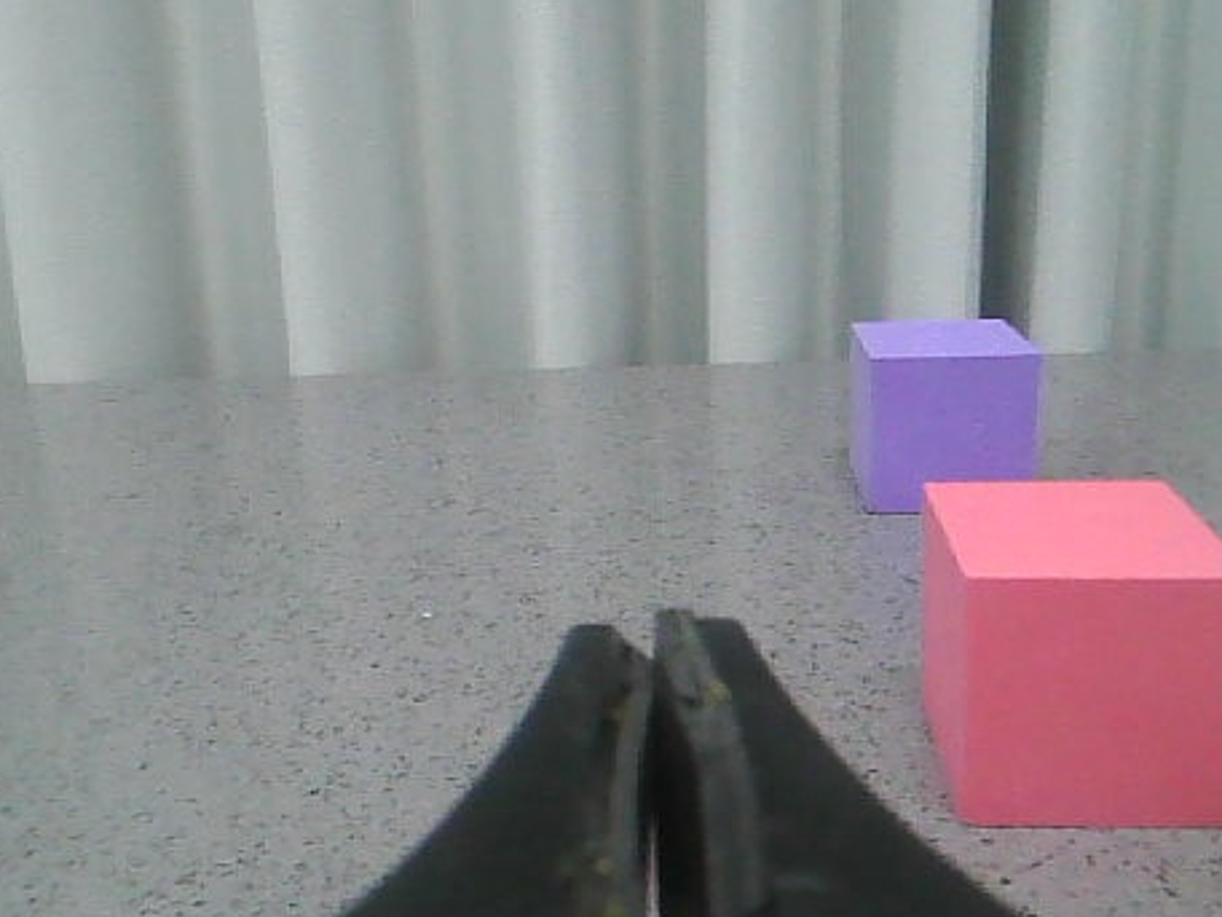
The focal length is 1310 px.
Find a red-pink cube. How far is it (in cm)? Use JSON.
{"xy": [1089, 609], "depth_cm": 28.0}
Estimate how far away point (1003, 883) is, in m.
0.28
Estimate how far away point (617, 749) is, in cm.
9.6
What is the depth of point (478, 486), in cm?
53.5
